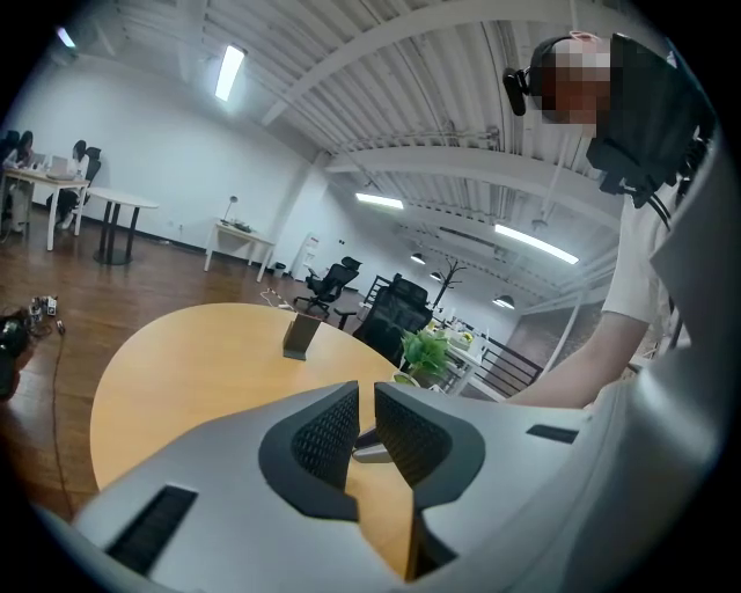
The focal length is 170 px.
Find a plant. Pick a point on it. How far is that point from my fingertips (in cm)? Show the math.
Where the fingertips would meet: at (377, 371), depth ≈ 11.0 cm
Plant: at (425, 351), depth ≈ 51.3 cm
Forward = object depth − fingertip depth = 51.3 − 11.0 = 40.3 cm
Right of the fingertips ≈ 17.9 cm
Down from the fingertips ≈ 13.7 cm
Total distance = √(forward² + right² + down²) = √(40.3² + 17.9² + 13.7²) = 46.2 cm
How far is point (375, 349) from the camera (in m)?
1.463
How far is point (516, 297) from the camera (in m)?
4.087
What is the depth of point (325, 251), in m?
4.886
